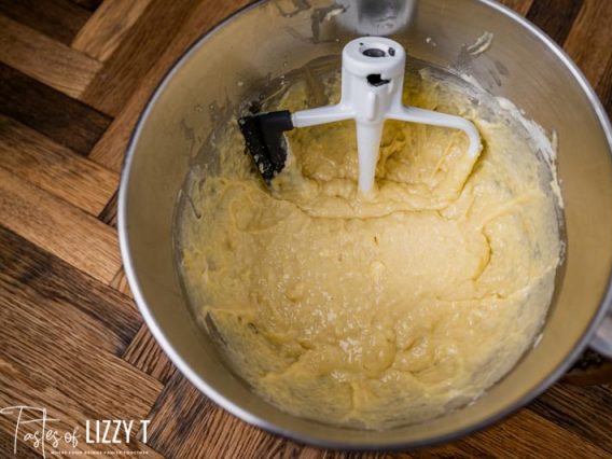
The image puts the surface at [601, 2] at a depth of 24.3in.
The distance from the camera to the black rubber scraper blade is 19.1in.
The distance between the lens and the surface at [523, 122] is 19.2in.
The yellow dough has a depth from the camera of 19.4in.
The z-distance from the camera to the surface at [253, 61] is 18.9in.
In the real scene, the yellow dough seen at [376, 261] and the black rubber scraper blade seen at [267, 140] are separated by 3.4in, point to point.
